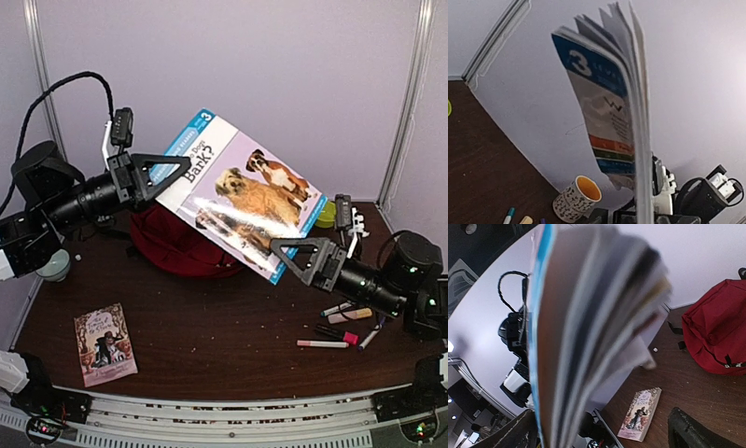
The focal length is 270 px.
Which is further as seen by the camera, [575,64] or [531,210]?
[531,210]

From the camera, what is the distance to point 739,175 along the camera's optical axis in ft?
2.295

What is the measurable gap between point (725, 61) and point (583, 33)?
687mm

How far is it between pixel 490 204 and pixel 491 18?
0.568 m

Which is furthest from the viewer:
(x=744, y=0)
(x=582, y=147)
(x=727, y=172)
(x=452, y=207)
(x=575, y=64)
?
(x=582, y=147)

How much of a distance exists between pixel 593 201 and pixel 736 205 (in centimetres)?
43.7

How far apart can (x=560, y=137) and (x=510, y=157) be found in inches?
6.78

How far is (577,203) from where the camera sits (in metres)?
0.677

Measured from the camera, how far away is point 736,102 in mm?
677

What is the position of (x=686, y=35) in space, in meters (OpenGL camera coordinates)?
(0.247, 0.215, -0.696)

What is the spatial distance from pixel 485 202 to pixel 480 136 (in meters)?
0.224

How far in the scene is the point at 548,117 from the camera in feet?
2.810

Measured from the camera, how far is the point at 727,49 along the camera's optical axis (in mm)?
666

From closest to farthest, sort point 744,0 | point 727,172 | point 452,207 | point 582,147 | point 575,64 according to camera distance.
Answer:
point 575,64 < point 452,207 < point 744,0 < point 727,172 < point 582,147

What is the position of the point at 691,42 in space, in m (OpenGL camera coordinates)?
(0.263, 0.194, -0.694)

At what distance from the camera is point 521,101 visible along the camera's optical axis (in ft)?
2.885

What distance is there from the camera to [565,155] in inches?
33.66

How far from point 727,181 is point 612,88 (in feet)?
1.916

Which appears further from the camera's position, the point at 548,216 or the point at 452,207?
the point at 548,216

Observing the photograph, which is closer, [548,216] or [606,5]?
[548,216]

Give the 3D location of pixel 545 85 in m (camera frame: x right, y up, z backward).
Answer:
(-0.167, 0.083, -0.846)

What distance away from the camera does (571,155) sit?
849mm

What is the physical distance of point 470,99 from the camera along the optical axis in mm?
828
